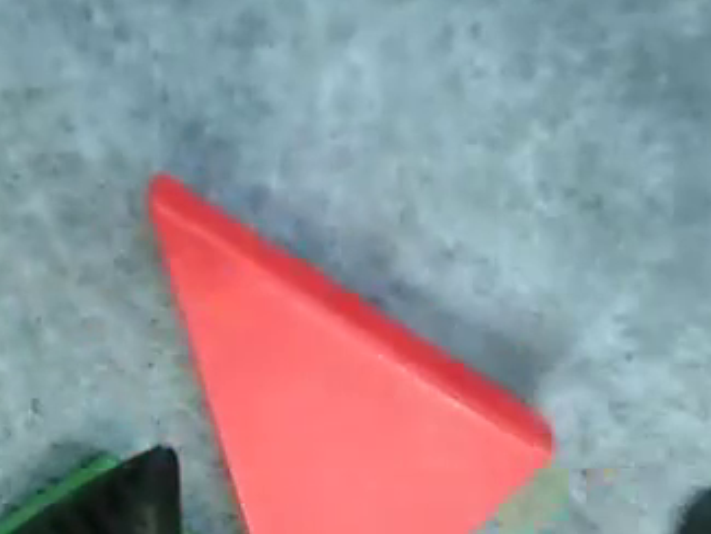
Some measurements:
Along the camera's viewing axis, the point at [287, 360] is 0.14 m out.
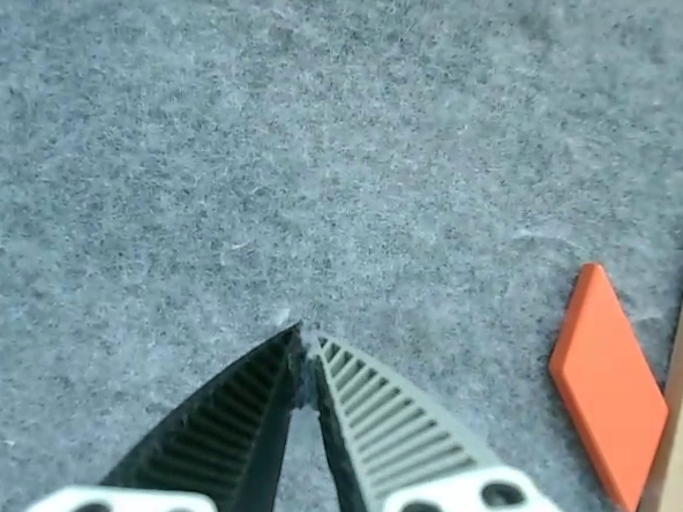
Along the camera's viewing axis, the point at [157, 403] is 0.16 m out.
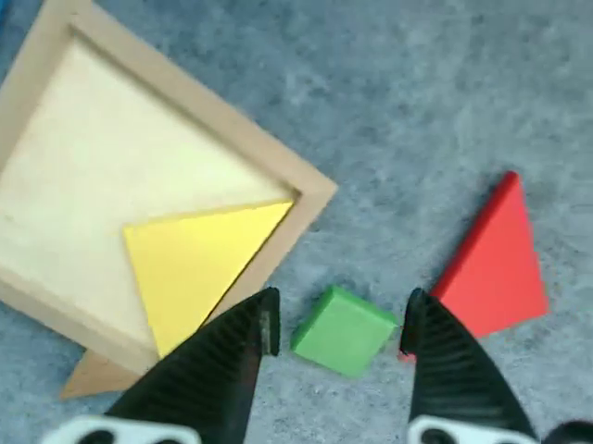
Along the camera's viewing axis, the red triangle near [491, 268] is 0.18 m out.
